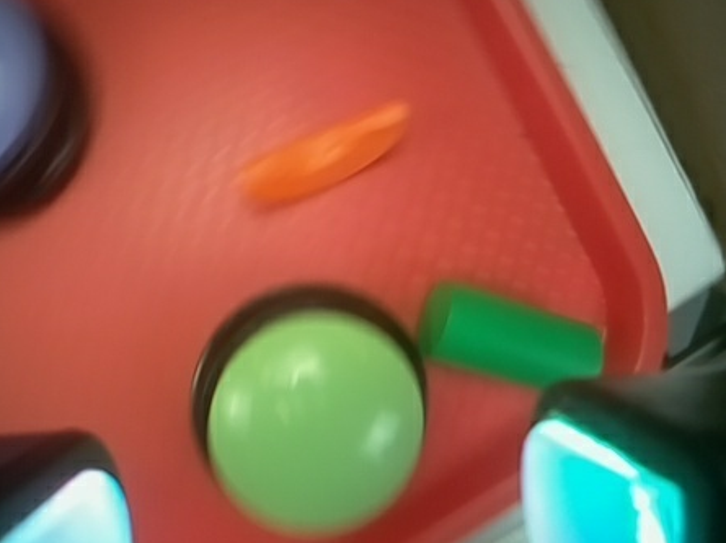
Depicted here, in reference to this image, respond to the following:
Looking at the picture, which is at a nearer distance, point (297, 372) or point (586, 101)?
point (297, 372)

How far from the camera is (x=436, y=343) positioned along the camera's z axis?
196 mm

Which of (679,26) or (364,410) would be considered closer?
(364,410)

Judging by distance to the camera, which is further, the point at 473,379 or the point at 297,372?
the point at 473,379

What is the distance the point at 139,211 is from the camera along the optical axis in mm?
197

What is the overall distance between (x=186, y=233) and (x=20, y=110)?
6.9cm

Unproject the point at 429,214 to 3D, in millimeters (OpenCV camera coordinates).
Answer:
(26, -23, 215)

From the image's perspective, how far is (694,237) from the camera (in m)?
0.239

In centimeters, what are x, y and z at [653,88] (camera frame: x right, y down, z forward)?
(12.8, -8.0, 23.5)

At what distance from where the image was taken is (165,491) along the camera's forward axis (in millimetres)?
200

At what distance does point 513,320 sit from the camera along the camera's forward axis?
0.647 feet

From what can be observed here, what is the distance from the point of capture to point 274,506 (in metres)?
0.175

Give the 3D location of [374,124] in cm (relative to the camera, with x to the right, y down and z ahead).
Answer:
(0.4, -5.1, 18.6)

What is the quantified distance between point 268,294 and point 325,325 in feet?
0.118

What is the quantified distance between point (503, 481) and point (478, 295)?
76 millimetres

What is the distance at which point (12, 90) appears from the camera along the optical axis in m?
0.164

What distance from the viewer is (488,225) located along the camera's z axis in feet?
0.717

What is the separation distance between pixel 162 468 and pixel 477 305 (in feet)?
0.438

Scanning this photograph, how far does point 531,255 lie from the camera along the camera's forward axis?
0.221 meters

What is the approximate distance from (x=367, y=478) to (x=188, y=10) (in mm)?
184

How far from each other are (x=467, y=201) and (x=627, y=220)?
62mm
